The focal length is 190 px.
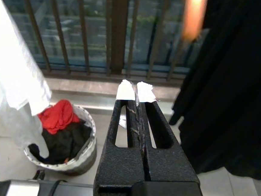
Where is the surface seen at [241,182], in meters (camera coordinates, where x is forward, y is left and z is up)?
(1.179, -0.641, -0.492)

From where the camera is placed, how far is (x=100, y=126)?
1.349 metres

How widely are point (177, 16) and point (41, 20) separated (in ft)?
2.318

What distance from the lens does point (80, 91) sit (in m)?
1.242

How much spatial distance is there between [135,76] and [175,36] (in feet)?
1.162

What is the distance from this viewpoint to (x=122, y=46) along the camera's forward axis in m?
1.084

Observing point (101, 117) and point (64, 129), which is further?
point (101, 117)

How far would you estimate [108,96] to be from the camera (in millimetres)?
1262

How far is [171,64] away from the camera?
3.908 feet

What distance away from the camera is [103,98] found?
4.271ft

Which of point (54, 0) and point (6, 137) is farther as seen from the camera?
point (6, 137)

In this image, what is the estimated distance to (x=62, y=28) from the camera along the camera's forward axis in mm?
1051

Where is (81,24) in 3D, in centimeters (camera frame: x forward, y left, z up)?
(100.9, 26.0, 38.5)

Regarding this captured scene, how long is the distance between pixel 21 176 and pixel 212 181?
3.798 feet

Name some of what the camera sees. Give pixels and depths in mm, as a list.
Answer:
- laundry basket [80,158]: 937 mm

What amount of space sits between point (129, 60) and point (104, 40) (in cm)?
18.9

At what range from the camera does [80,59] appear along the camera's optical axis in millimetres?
1216
